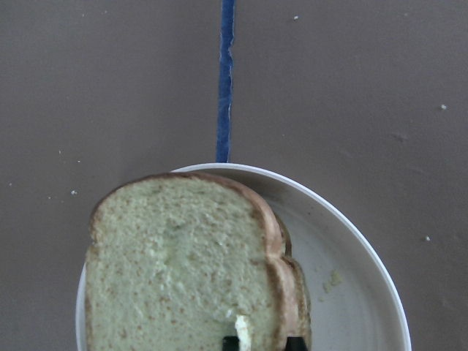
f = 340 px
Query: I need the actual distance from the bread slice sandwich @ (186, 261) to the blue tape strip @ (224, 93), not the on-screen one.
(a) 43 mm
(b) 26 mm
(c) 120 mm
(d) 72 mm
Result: (c)
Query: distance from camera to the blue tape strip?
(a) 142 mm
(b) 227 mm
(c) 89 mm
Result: (b)
